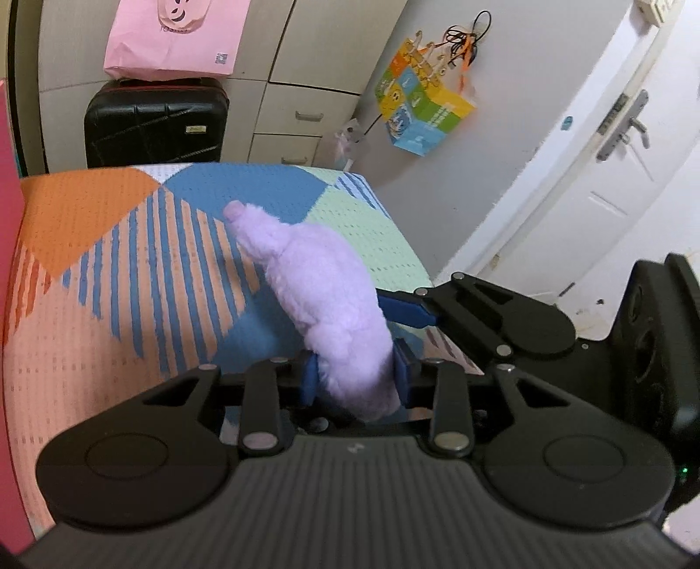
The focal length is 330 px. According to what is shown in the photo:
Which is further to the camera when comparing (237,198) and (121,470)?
(237,198)

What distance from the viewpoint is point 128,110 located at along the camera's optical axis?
0.51 metres

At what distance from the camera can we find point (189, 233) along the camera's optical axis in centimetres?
21.4

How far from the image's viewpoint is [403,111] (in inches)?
27.90

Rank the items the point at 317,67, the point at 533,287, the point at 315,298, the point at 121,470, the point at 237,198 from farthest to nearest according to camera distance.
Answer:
the point at 533,287
the point at 317,67
the point at 237,198
the point at 315,298
the point at 121,470

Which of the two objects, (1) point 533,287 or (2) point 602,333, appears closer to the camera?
(1) point 533,287

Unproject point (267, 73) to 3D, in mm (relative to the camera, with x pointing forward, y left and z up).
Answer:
(806, 249, 570)

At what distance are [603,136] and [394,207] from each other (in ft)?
2.04

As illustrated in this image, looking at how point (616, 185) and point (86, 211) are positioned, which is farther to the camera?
point (616, 185)

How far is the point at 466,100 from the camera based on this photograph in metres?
0.64

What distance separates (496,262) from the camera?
0.82m

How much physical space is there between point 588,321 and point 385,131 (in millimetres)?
1271

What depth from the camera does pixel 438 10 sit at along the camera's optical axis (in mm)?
701

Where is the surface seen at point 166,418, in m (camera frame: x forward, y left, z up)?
(0.060, 0.043, -0.034)

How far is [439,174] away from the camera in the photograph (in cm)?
78.1

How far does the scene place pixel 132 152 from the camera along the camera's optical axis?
22.74 inches

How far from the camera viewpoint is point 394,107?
0.74 m

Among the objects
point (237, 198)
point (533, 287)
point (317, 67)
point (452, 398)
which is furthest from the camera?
point (533, 287)

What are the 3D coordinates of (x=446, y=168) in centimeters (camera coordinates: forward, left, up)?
(76.1, -22.9, 25.1)

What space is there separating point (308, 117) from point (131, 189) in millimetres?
907

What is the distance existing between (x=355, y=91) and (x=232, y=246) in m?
0.98

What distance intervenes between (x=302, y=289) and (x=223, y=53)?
713 millimetres

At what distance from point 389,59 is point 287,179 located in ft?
2.82
